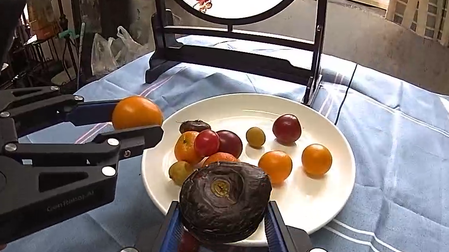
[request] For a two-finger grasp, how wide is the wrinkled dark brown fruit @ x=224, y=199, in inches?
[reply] Just about 1.7 inches.
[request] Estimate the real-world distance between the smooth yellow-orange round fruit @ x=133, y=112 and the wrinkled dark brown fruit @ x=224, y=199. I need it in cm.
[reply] Roughly 9.7 centimetres in a straight line.
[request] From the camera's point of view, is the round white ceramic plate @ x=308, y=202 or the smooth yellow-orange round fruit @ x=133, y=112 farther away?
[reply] The round white ceramic plate, by depth.
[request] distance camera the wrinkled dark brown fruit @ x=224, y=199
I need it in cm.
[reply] About 11.4 centimetres from the camera.
